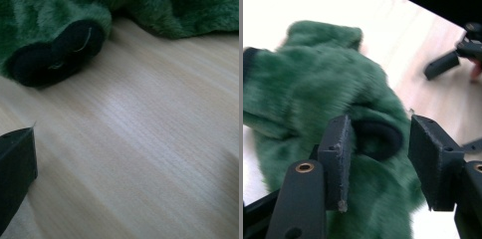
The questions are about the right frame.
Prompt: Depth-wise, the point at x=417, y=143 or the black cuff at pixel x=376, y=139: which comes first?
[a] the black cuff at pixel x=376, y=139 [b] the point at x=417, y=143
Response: b

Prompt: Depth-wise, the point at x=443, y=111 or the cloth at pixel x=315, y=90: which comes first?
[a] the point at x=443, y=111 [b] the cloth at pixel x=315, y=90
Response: b

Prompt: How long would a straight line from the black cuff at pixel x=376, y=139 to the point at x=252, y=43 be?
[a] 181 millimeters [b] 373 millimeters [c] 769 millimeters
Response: a

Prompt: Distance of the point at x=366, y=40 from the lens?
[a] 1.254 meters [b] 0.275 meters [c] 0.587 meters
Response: b

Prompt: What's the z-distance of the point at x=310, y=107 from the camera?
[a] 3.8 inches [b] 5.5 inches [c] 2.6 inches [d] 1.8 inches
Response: b

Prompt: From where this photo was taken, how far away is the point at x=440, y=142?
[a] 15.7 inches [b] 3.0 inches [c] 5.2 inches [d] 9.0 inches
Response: b

